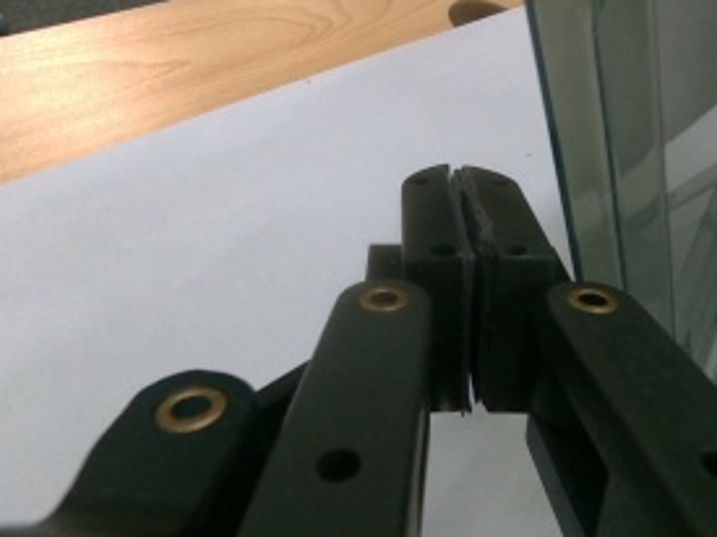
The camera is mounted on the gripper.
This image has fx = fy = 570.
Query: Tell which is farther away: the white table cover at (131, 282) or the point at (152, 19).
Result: The farther one is the point at (152, 19).
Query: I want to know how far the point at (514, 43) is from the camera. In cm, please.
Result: Maybe 28.9 cm.
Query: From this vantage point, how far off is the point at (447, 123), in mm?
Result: Maybe 243 mm.
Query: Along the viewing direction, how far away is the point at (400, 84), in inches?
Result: The point at (400, 84) sits about 10.0 in away.
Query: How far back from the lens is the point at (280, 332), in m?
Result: Roughly 0.176 m from the viewpoint.
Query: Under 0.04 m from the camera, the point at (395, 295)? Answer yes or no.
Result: No
